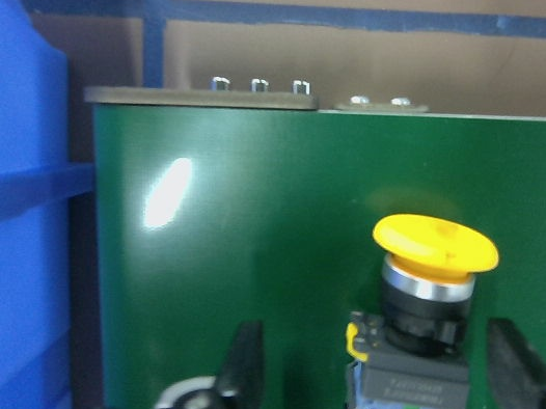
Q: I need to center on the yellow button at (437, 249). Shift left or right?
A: right
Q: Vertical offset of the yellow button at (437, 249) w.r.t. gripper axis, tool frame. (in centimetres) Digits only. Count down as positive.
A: -3.2
